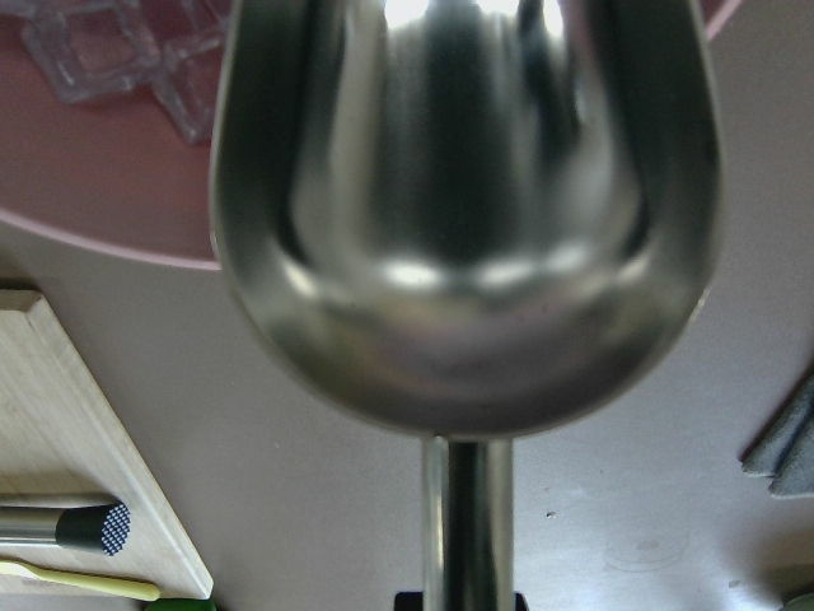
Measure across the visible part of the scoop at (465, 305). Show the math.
Physical size ~ 10.3 cm
Edges: (239, 305), (698, 305)
Size in the image = 698 - 239 = 459 px
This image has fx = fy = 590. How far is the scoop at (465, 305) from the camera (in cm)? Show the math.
Distance = focal length * physical size / size in the image = 590 * 10.3 / 459 = 13.2 cm
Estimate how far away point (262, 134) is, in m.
0.122
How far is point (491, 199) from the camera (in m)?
0.130
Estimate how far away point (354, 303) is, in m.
0.127
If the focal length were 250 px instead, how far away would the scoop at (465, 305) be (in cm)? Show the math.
Distance = focal length * physical size / size in the image = 250 * 10.3 / 459 = 5.6 cm
